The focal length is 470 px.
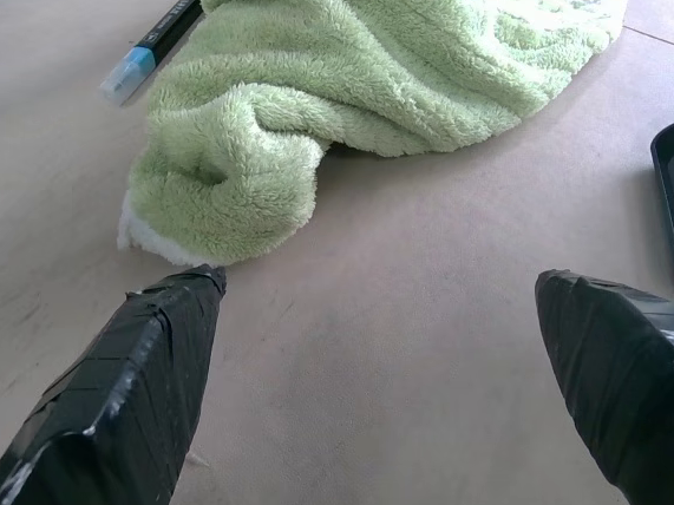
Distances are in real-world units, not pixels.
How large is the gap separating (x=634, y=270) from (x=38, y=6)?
12.68 inches

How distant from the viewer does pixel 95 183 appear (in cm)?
16.7

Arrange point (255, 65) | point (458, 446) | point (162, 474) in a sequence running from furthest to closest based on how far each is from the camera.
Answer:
1. point (255, 65)
2. point (458, 446)
3. point (162, 474)

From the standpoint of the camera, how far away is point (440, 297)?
13.6cm

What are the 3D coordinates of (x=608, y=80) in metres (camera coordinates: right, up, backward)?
(0.116, 0.073, -0.197)

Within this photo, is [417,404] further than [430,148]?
No

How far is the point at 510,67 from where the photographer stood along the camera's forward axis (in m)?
0.171

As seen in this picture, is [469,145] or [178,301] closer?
[178,301]

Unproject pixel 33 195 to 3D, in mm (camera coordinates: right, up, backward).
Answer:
(-110, 21, -166)

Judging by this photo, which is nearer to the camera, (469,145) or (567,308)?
(567,308)

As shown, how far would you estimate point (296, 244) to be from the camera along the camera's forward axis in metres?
0.146

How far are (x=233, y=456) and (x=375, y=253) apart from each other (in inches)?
2.75

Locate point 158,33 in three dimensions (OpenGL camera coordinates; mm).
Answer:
(-85, 105, -219)

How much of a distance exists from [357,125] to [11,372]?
0.410 ft

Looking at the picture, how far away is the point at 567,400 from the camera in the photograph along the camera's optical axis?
0.087 m

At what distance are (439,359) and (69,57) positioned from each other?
225 mm

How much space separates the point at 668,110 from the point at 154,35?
22.6cm

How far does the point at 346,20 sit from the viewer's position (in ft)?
0.475

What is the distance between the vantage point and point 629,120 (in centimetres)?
18.0

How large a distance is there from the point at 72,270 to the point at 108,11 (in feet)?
0.598

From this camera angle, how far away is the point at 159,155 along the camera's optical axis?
0.480ft

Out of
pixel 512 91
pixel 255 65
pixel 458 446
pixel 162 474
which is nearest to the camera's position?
pixel 162 474

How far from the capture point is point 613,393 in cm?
7.3
